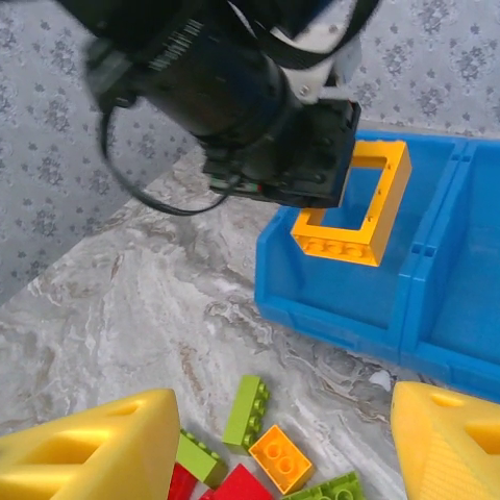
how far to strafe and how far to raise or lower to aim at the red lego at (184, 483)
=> left by 8 centimeters / down by 25 centimeters
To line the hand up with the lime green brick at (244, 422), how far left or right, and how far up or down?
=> left by 3 centimeters / down by 22 centimeters
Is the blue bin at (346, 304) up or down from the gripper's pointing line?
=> down
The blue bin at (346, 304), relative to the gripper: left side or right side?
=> right
